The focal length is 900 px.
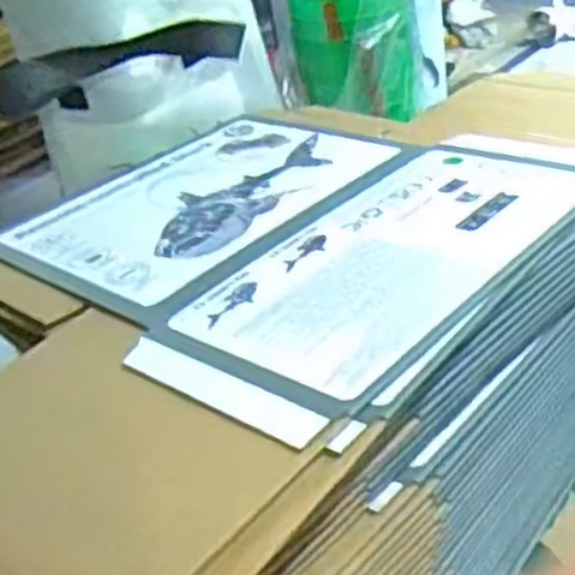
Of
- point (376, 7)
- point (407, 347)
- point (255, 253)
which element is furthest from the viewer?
point (376, 7)

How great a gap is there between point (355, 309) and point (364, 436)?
65 mm

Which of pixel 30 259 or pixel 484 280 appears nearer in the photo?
pixel 484 280

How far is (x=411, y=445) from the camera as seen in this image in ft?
1.101

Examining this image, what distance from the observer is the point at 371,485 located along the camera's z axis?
0.324 meters

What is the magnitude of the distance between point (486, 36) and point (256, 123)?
0.729 m

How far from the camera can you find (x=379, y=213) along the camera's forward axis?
41.8cm

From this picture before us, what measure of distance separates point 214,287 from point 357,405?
0.337 feet

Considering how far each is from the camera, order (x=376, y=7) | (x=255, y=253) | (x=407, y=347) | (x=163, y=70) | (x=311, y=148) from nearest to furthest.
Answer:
(x=407, y=347) < (x=255, y=253) < (x=311, y=148) < (x=163, y=70) < (x=376, y=7)

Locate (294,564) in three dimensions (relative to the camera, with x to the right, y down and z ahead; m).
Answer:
(0.002, 0.089, 0.297)

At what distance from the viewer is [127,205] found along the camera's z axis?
18.37 inches

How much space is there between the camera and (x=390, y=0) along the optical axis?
0.683m

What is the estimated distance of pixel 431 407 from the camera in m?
0.339

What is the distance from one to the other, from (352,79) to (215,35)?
0.558ft

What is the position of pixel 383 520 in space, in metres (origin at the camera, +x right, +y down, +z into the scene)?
(0.034, 0.083, 0.328)

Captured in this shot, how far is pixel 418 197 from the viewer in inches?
16.68

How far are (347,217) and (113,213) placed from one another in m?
0.124

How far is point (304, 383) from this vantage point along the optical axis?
1.035 feet

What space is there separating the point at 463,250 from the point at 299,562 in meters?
0.147

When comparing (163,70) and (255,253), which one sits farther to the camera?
(163,70)

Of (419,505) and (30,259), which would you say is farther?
(30,259)

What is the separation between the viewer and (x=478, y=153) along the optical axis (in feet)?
1.514

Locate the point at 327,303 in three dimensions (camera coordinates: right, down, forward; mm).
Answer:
(16, 6, 358)
